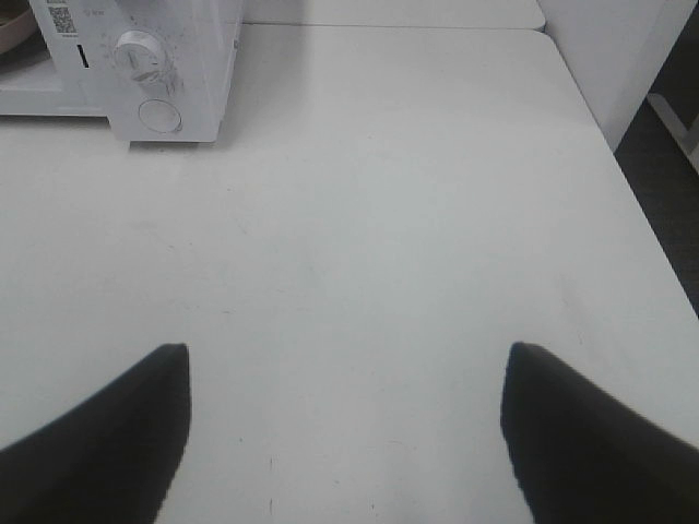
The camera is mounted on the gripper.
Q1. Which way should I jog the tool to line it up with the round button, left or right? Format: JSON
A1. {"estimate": "left"}

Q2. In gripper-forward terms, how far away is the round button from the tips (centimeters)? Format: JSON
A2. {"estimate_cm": 39.5}

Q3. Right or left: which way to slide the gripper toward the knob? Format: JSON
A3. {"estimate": "left"}

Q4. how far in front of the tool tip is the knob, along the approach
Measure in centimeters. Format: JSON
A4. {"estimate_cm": 34.8}

